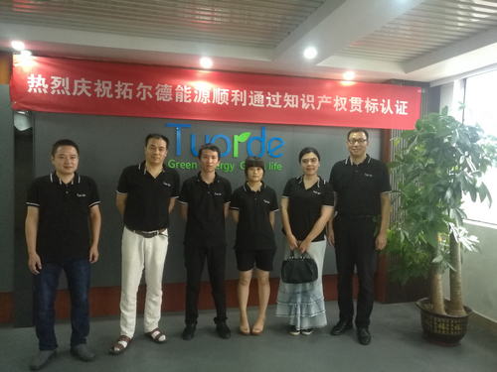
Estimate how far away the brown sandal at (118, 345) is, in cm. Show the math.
Endpoints: (127, 336), (113, 354)
Actual span ≈ 18.2 cm
Span in the image = sqrt((127 - 113)^2 + (354 - 336)^2) = 23 px
Focal length ≈ 390 px
Depth = focal length * actual span / span in the image = 390 * 18.2 / 23 = 308.6 cm
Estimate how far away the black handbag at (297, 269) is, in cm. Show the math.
Endpoints: (281, 267), (317, 267)
Actual span ≈ 30.2 cm
Span in the image = 317 - 281 = 36 px
Depth = focal length * actual span / span in the image = 390 * 30.2 / 36 = 327.2 cm
